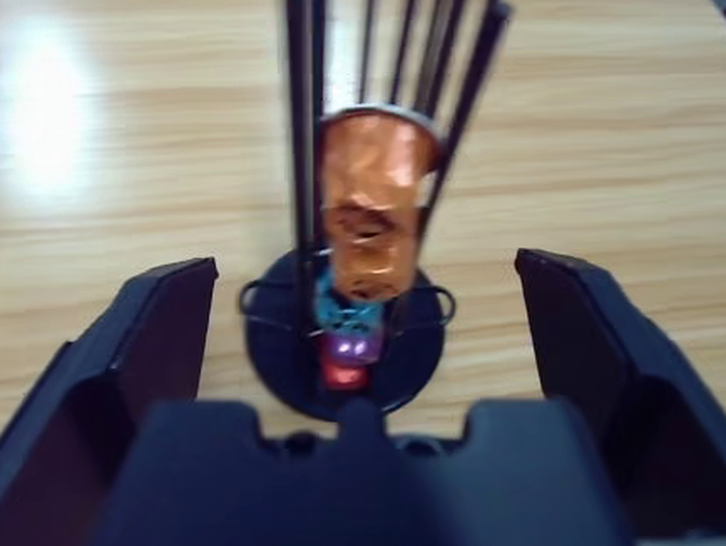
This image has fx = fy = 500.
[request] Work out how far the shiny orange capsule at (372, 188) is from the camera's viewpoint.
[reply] 11.8 cm
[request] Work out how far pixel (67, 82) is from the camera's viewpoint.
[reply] 35.4 cm
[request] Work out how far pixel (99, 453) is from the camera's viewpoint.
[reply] 7.6 cm
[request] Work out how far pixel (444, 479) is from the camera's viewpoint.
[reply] 5.0 cm
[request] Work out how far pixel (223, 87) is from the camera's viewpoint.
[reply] 36.5 cm
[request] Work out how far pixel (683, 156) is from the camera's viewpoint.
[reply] 37.4 cm
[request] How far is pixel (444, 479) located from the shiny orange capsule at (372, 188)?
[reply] 7.9 cm
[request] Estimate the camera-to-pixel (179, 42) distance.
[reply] 38.5 cm
